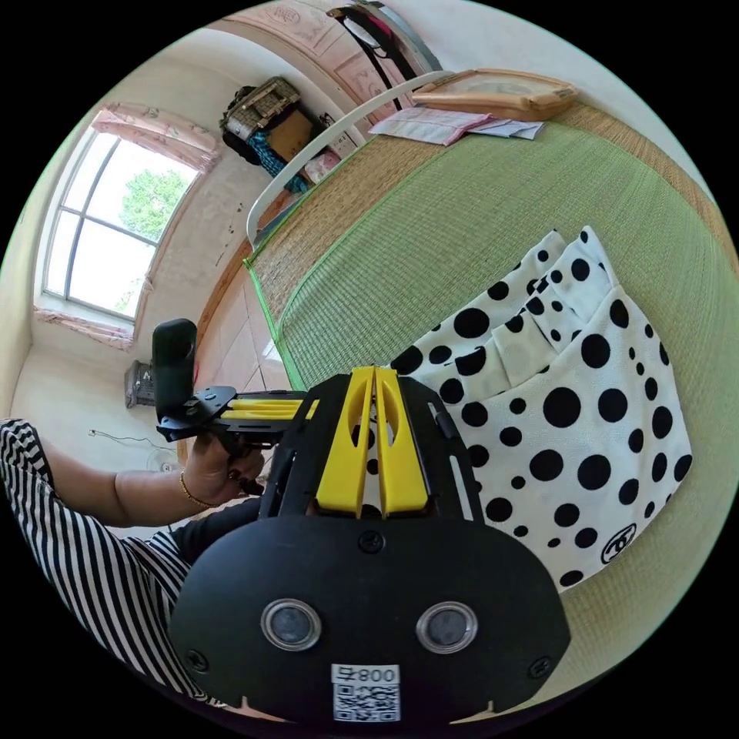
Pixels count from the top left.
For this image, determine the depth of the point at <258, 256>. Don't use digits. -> fifty-two centimetres
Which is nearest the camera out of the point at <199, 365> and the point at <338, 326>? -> the point at <338, 326>
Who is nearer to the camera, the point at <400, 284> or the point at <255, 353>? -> the point at <400, 284>
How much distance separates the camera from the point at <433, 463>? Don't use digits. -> seven centimetres
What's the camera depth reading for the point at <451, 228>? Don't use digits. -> twenty-four centimetres
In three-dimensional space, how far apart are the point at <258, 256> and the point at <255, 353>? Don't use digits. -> one hundred thirty-three centimetres
